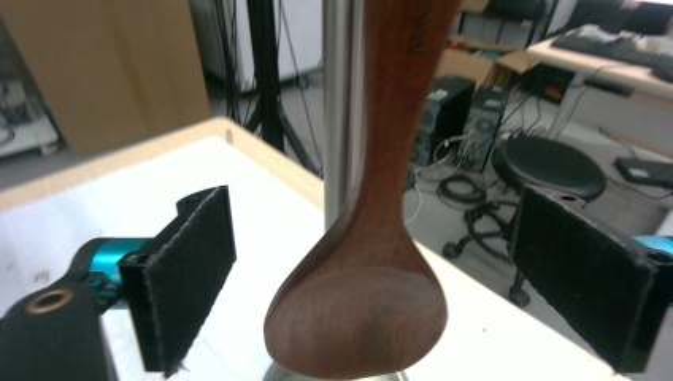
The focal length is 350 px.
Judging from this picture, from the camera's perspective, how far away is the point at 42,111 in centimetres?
186.7

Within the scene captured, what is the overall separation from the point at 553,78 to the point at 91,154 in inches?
117.27

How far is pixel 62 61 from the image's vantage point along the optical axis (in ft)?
4.948

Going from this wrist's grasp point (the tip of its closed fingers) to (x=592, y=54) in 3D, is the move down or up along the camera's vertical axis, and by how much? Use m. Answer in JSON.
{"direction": "up", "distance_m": 0.490}

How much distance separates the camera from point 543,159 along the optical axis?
1.039 meters

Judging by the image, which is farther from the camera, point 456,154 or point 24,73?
point 24,73

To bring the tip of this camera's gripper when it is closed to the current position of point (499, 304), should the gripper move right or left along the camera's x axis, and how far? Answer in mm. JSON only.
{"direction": "right", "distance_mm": 187}

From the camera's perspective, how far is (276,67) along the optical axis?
1481 millimetres

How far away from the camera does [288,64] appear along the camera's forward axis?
94.50 inches

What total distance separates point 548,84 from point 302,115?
1813 millimetres

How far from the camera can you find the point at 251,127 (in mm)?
1611

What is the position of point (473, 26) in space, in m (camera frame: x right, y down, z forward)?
(1.177, -1.404, 2.916)

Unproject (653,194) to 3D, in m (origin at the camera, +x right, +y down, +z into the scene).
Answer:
(1.564, 0.017, 1.684)

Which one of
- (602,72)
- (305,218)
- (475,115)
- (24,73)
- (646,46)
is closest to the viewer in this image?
(305,218)

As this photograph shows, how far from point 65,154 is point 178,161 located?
5.095ft

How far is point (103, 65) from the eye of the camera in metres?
1.612

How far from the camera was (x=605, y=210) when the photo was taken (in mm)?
1575

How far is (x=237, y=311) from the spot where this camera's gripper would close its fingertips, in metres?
0.328

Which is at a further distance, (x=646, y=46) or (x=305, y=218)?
(x=646, y=46)

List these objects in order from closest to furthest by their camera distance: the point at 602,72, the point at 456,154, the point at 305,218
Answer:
1. the point at 305,218
2. the point at 602,72
3. the point at 456,154

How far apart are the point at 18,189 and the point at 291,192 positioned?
46.0 cm

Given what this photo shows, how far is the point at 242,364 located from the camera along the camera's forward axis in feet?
1.127

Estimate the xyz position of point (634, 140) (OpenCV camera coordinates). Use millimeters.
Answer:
(1793, -303, 2052)

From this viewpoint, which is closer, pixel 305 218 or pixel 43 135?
pixel 305 218

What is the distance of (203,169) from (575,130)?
93.68 inches

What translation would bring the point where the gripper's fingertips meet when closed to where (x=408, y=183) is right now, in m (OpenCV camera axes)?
(0.349, -0.046, 1.577)

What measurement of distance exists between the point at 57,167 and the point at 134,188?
4.869ft
